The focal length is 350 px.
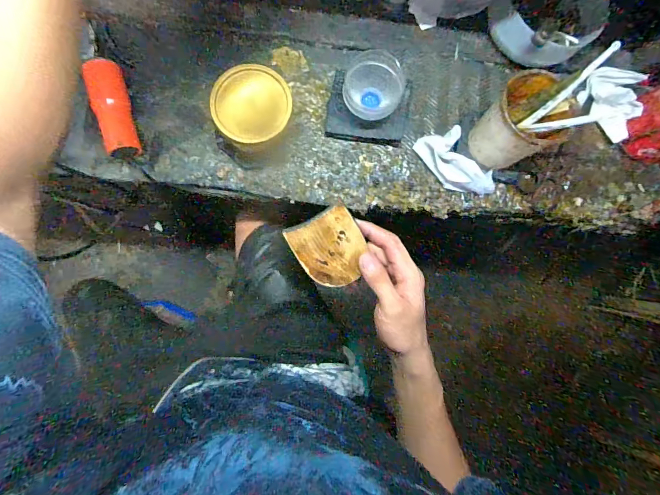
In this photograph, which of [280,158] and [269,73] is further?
[280,158]

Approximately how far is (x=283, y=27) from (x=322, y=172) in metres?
0.221

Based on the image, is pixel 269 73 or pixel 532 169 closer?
pixel 269 73

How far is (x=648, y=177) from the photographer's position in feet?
1.758

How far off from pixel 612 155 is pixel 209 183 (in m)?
0.618

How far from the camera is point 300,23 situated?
52.0 centimetres

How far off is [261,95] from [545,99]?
1.180ft

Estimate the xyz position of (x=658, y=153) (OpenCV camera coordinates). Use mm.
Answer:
(483, -138, 520)

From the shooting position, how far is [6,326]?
0.201 m

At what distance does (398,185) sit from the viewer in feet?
1.691

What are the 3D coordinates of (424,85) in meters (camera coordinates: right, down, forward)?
(0.143, -0.244, 0.532)

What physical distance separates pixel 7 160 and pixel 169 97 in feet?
1.027

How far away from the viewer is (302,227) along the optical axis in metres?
0.385

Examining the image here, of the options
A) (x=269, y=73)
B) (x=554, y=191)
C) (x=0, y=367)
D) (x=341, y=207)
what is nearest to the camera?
(x=0, y=367)

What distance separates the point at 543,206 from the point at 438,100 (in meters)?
0.224

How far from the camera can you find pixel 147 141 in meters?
0.495

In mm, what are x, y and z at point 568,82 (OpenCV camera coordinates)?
(288, -199, 427)

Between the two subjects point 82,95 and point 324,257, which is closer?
point 324,257

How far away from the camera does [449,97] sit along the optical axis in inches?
21.05

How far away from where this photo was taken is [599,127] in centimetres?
54.5

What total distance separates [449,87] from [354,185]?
21.1cm

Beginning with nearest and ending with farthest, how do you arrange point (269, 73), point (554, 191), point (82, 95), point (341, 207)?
point (341, 207) < point (269, 73) < point (82, 95) < point (554, 191)

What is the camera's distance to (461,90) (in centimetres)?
53.9
